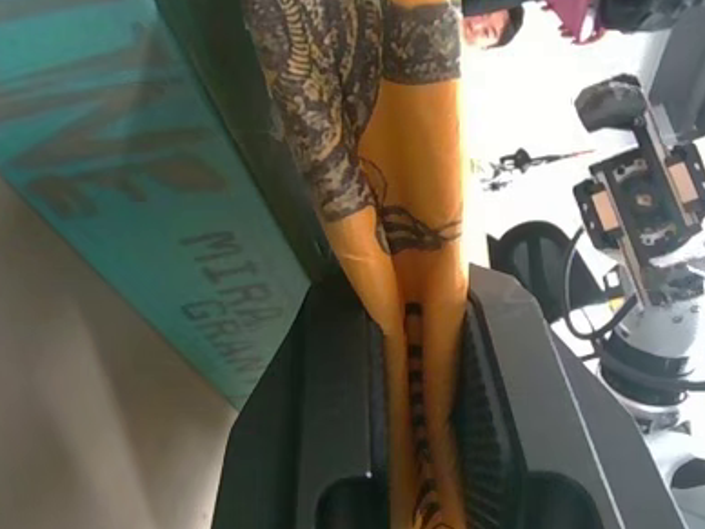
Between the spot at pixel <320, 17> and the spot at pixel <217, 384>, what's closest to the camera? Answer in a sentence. Of the spot at pixel <320, 17> and the spot at pixel <217, 384>, the camera is closer to the spot at pixel <320, 17>.
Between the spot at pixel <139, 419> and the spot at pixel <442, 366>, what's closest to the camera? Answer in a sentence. Of the spot at pixel <139, 419> and the spot at pixel <442, 366>, the camera is closer to the spot at pixel <442, 366>.
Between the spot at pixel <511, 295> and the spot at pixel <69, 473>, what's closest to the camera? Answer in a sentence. Of the spot at pixel <511, 295> and the spot at pixel <69, 473>, the camera is closer to the spot at pixel <511, 295>.
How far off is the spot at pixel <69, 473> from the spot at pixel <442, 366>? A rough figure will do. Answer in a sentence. The segment joining the spot at pixel <442, 366> and the spot at pixel <69, 473> has a length of 6 cm.
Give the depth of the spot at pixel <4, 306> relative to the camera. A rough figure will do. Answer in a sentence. The range from the camera to the spot at pixel <4, 306> is 9 cm.
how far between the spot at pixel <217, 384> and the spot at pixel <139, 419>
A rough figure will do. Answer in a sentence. The distance of the spot at pixel <217, 384> from the spot at pixel <139, 419> is about 3 cm.
